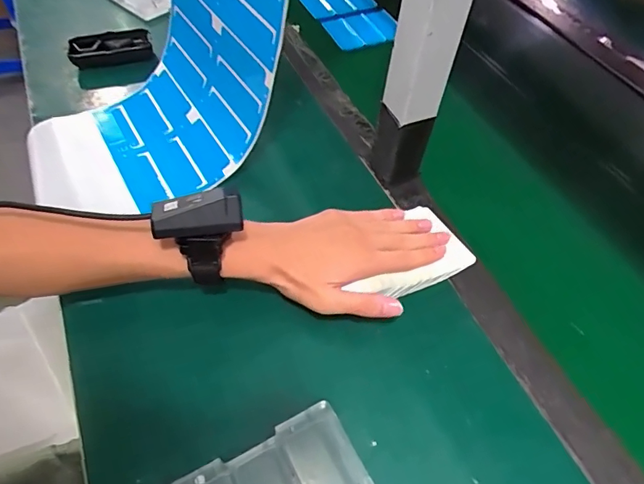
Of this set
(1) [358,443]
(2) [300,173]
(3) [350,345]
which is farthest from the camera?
(2) [300,173]

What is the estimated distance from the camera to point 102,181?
0.656 meters

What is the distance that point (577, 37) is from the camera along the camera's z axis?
771 millimetres

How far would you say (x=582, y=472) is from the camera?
355 mm

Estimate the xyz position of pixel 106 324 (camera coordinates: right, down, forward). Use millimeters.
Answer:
(-191, 73, 409)

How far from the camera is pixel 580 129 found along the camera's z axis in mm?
1138

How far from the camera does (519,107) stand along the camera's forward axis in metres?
1.146

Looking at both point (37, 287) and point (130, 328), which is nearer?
point (37, 287)

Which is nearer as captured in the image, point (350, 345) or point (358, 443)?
point (358, 443)

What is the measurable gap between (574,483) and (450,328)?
5.75 inches

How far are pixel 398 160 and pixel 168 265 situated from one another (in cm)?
25.1

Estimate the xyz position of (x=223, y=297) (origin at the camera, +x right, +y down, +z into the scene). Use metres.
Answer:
(-0.091, 0.052, 0.425)

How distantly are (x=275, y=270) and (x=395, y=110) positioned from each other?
0.190 metres

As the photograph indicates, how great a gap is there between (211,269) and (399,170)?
23.1 cm

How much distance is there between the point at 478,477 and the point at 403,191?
289mm

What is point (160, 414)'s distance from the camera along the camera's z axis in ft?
1.206

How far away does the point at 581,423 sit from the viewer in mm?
382

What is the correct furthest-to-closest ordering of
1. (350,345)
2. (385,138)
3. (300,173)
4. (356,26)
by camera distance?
(356,26) > (300,173) > (385,138) > (350,345)

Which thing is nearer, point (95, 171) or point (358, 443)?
point (358, 443)

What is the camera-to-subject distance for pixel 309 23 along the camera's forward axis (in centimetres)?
68.2

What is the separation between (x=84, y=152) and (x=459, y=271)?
49.9cm

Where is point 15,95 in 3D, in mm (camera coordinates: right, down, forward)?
(-956, -455, 1439)

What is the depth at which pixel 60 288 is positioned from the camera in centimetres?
37.3
